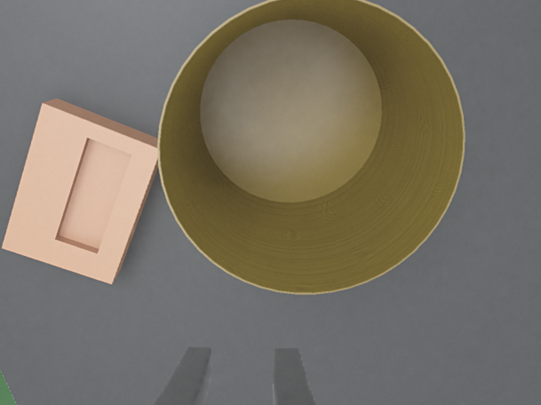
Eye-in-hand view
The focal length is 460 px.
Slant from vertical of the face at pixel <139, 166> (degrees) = 90
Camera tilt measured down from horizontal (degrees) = 70
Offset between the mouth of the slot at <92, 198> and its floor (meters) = 0.010
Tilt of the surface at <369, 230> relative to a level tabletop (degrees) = 89
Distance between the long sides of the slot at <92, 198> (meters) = 0.041
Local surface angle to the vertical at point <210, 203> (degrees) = 2
